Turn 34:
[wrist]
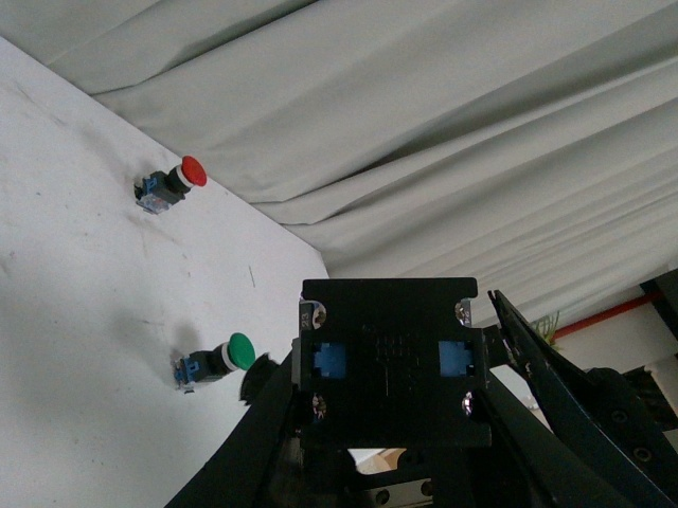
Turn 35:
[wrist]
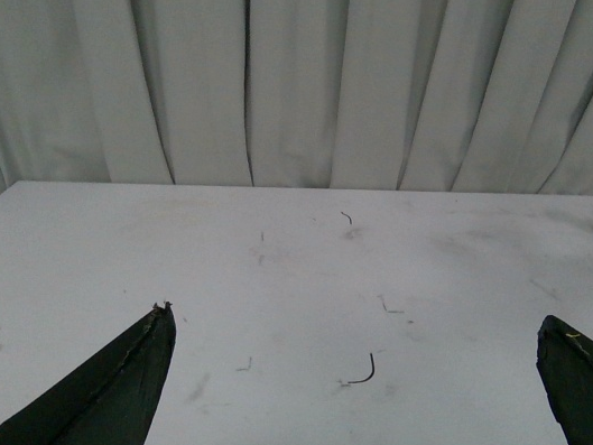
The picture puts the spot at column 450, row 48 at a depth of 22 inches.
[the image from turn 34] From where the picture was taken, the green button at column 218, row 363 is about 16 inches away.
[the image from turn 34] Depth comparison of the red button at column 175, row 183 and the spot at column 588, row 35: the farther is the spot at column 588, row 35.
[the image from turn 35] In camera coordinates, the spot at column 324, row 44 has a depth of 22 inches.
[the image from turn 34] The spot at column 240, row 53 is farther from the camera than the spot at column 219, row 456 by 15 inches.
